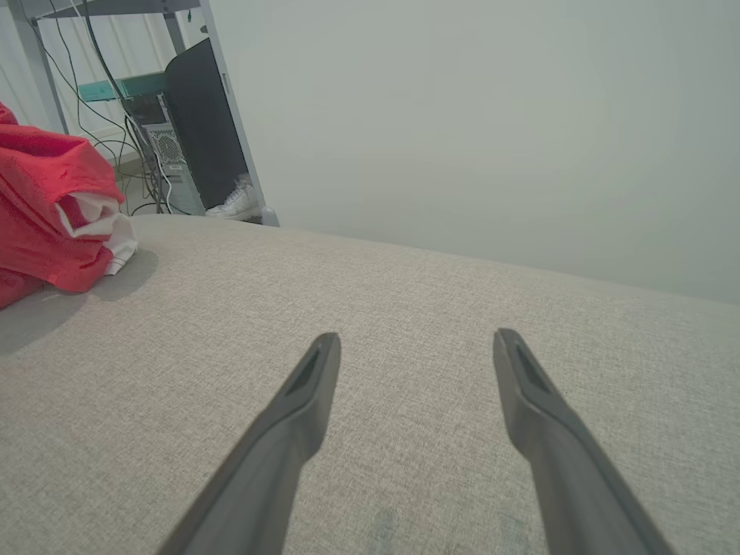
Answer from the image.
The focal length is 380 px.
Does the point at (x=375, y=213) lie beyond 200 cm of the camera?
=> No.
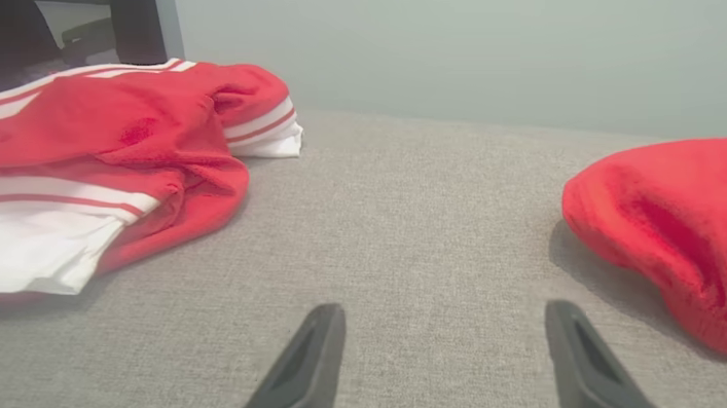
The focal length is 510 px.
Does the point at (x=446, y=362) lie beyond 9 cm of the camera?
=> Yes.
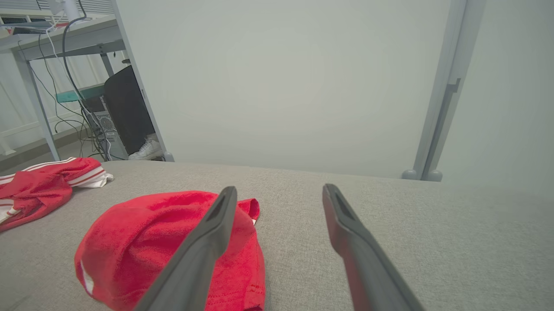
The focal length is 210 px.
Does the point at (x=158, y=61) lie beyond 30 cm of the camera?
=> Yes.
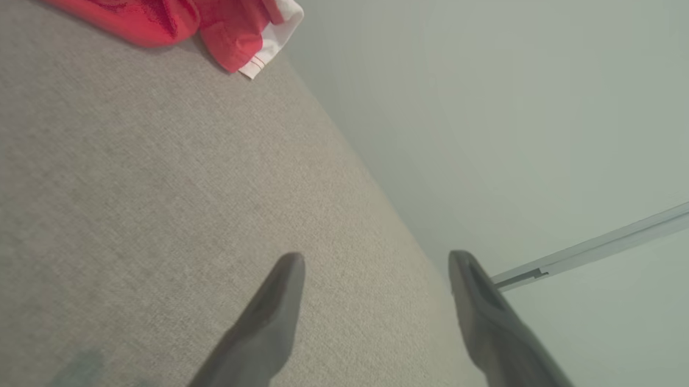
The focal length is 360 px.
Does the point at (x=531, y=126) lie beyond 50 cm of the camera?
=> Yes.
